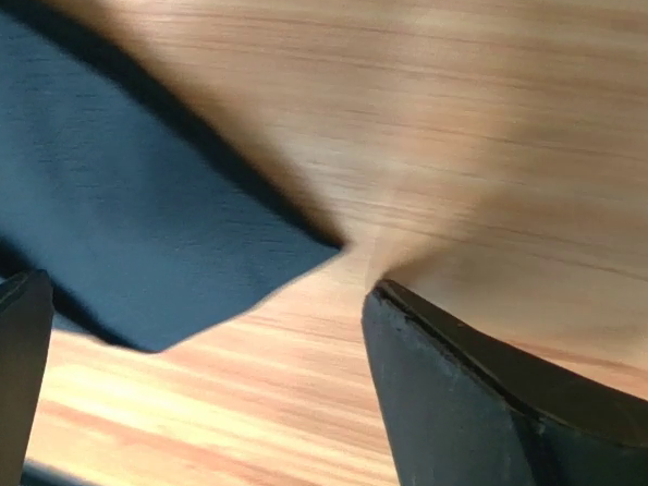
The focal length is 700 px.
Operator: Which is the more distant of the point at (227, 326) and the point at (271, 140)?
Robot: the point at (227, 326)
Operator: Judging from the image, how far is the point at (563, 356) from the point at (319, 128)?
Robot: 0.070 m
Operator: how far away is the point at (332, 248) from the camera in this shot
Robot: 0.148 m
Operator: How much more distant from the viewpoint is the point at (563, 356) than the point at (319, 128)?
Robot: 0.025 m
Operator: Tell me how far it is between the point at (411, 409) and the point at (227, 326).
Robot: 0.066 m
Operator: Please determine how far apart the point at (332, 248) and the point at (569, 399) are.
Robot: 0.069 m
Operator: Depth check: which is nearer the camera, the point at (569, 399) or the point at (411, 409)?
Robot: the point at (569, 399)
